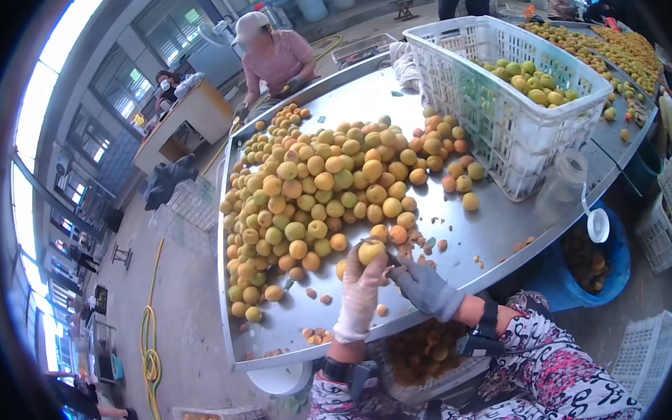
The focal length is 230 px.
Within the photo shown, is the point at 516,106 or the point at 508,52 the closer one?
the point at 516,106

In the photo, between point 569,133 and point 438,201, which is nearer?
point 569,133

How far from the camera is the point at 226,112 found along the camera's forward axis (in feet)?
5.967

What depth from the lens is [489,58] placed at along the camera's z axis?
1.789ft

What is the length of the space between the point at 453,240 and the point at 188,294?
1.543 metres

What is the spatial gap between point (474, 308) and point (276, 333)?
18.10 inches

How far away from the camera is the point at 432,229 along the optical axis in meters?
0.482

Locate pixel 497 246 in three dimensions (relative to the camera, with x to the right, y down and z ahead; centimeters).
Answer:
(34.3, 7.7, 40.0)

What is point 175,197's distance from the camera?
1.146 m

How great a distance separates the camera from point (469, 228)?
0.449 metres

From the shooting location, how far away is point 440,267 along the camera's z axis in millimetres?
434

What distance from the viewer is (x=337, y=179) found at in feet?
1.786

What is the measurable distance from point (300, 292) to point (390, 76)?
868mm

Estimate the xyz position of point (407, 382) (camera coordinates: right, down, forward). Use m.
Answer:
(0.196, 0.502, 0.507)

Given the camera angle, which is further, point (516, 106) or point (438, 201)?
point (438, 201)

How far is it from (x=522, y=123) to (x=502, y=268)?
27.1 cm

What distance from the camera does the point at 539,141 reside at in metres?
0.268

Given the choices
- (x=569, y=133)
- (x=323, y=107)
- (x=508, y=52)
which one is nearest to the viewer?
(x=569, y=133)

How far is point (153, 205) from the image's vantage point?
896 mm

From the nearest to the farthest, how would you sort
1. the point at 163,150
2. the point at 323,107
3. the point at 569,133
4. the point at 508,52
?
the point at 569,133 < the point at 508,52 < the point at 323,107 < the point at 163,150

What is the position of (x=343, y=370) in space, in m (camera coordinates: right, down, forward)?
(0.005, 0.244, 0.288)

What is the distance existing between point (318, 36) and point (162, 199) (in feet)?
9.341

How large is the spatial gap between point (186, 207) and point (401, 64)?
4.590ft
